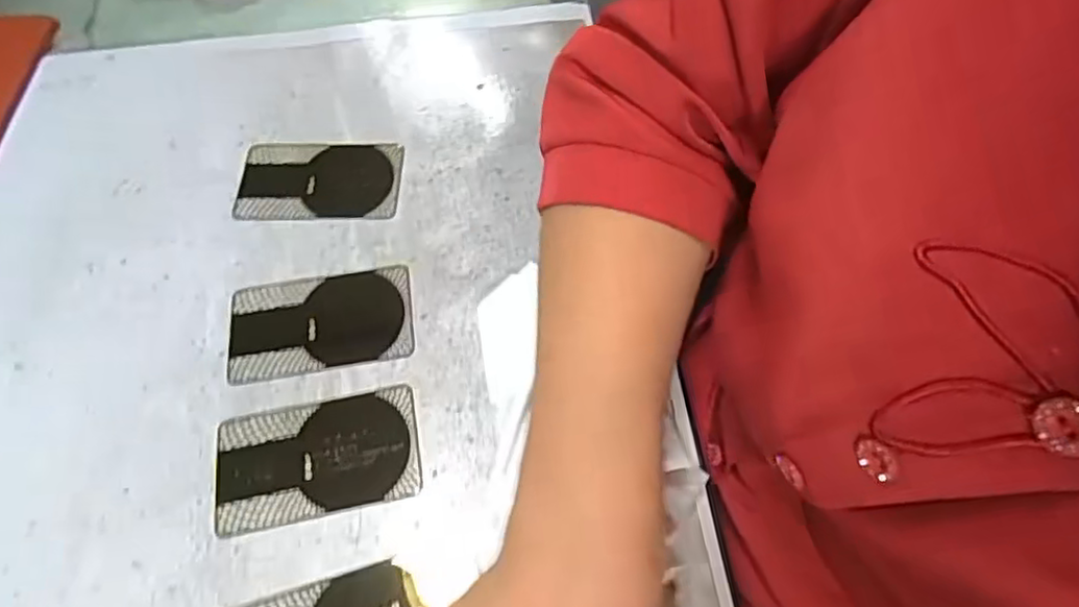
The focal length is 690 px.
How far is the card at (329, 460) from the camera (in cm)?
29.8
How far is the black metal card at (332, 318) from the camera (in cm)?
33.1
